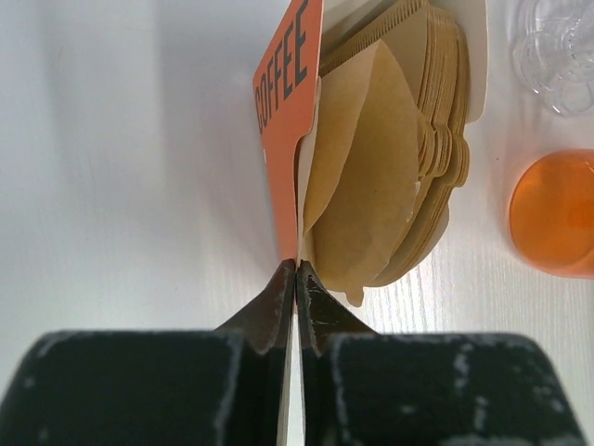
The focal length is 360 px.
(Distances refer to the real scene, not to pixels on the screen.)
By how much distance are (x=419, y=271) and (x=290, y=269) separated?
144 millimetres

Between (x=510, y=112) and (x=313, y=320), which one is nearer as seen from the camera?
(x=313, y=320)

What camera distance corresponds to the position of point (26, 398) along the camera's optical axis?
0.102 ft

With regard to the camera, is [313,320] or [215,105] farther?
[215,105]

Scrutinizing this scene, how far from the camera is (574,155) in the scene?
0.783ft

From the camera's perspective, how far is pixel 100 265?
0.218 meters

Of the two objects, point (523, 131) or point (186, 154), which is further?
point (523, 131)

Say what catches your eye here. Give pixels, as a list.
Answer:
- orange packet [288,121]

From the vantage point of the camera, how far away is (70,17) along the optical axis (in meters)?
0.204

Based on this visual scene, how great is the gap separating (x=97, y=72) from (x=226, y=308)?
160mm

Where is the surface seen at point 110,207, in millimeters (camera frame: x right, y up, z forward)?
(-113, 11, 216)

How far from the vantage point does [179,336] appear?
0.035m

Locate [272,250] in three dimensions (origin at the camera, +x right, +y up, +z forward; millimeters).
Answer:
(-18, -16, 232)

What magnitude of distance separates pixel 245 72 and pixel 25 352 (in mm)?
215

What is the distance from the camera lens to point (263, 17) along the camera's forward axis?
0.220 metres

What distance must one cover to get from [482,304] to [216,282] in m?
0.186

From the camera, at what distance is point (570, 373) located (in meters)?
0.274

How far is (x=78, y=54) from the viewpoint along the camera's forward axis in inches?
8.12
